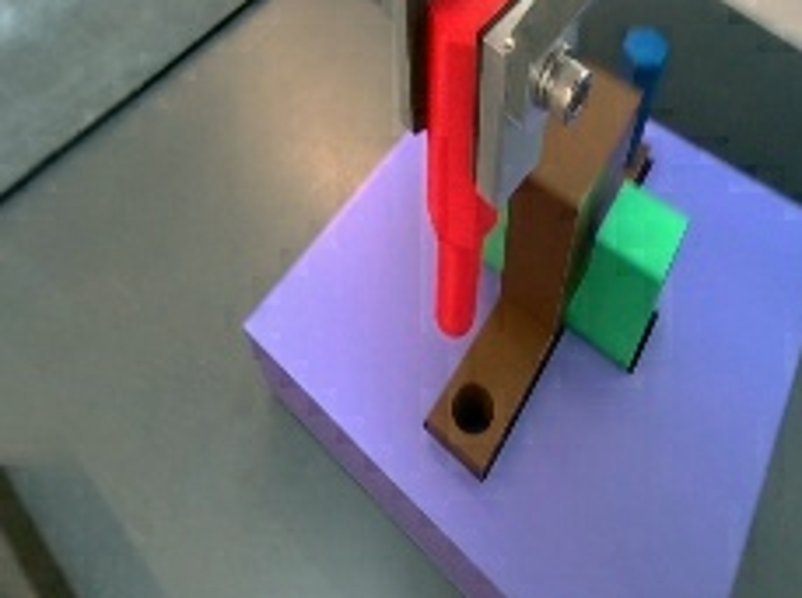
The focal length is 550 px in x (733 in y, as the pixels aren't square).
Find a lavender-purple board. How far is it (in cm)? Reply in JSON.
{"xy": [604, 540], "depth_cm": 22.6}
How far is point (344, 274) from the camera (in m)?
0.29
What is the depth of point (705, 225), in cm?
30.4
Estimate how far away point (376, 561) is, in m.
0.27
